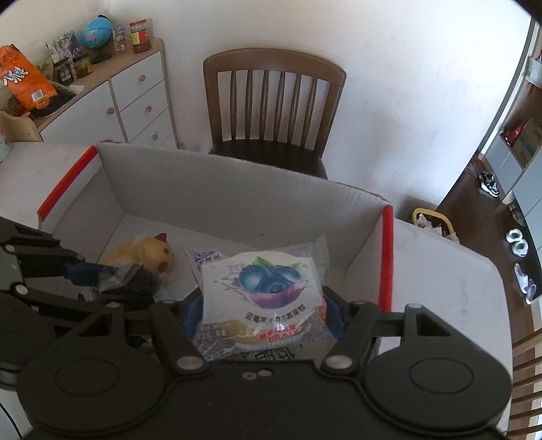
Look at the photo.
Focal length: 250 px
### The wooden chair at column 274, row 112 and the white drawer cabinet at column 132, row 95: distance? Report lengths in metres.
0.511

### Tell me the distance from the camera to the wooden chair at column 274, row 112. Report lengths in metres.
0.831

### Quick one: the blueberry cake packet at column 267, row 290 or point column 68, row 264, which is farther out from the camera?
point column 68, row 264

